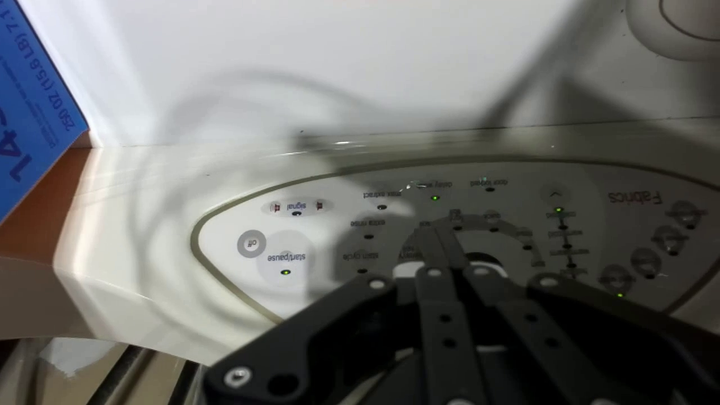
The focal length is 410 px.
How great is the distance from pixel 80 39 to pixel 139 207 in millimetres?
106

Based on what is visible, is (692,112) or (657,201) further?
(692,112)

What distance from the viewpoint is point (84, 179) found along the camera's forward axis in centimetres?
28.2

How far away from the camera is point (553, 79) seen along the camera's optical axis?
271 mm

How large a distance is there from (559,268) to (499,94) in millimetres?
119

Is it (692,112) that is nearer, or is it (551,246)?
(551,246)

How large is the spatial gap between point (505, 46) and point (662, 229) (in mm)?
152

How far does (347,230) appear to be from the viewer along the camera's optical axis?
0.265 meters

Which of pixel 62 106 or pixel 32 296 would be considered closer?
pixel 62 106

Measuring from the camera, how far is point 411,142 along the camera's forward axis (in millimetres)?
291

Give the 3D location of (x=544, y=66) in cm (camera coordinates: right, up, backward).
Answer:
(11.7, 8.9, -26.5)

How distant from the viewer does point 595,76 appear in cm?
27.1

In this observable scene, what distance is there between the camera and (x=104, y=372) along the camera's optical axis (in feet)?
2.002

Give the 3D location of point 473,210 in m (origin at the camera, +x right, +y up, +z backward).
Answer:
(0.072, -0.003, -0.269)

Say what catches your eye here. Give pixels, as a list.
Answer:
- dial (477, 259)

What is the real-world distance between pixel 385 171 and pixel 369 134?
3.2 centimetres

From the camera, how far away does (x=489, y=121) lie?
29.0cm

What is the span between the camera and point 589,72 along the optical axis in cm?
26.9
